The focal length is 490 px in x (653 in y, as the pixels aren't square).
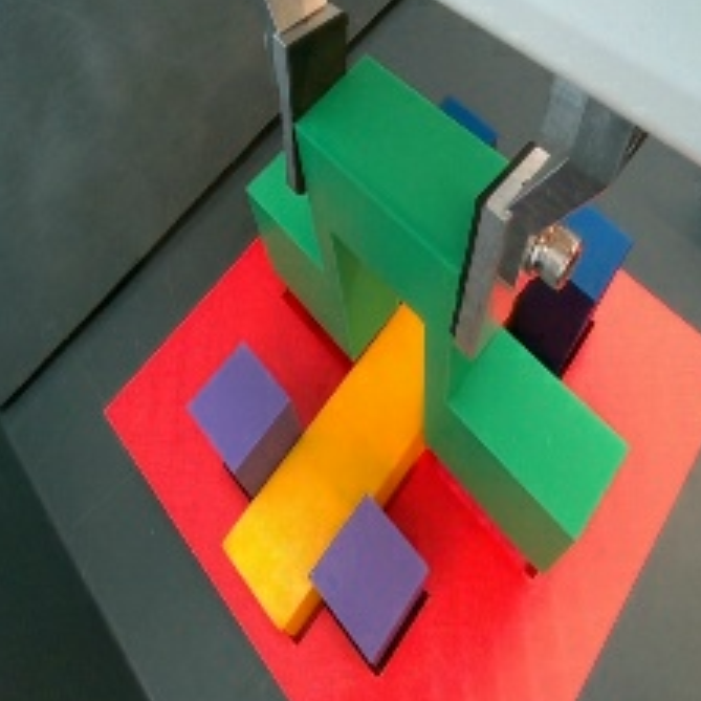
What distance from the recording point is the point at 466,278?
122 mm

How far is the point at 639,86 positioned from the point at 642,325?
0.735 feet

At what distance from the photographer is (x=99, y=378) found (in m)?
0.33

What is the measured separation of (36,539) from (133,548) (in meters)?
0.05

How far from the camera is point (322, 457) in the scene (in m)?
0.21

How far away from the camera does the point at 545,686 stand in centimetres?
20.1

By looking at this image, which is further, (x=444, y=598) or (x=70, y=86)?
(x=70, y=86)

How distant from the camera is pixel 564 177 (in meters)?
0.09

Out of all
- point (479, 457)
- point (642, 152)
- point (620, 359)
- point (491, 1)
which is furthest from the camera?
point (642, 152)

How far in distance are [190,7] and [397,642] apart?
33.2 centimetres

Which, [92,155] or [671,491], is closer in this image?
[671,491]

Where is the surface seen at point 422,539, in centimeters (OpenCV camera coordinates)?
(3.3, 6.4, 22.4)

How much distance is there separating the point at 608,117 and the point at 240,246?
297mm

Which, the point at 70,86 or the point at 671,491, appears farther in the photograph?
the point at 70,86

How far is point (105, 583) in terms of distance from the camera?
282 millimetres

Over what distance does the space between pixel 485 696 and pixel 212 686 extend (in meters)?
0.14

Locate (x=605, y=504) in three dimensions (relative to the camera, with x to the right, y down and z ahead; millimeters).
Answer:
(116, 53, 223)

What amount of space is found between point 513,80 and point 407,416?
0.27 meters

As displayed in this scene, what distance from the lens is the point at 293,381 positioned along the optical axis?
0.839ft

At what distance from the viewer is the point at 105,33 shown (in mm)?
319

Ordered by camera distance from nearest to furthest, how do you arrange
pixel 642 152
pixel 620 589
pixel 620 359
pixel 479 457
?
pixel 479 457
pixel 620 589
pixel 620 359
pixel 642 152

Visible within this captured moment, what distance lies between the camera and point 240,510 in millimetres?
234

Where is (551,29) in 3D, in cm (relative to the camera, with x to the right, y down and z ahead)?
(2.7, -3.2, 6.3)
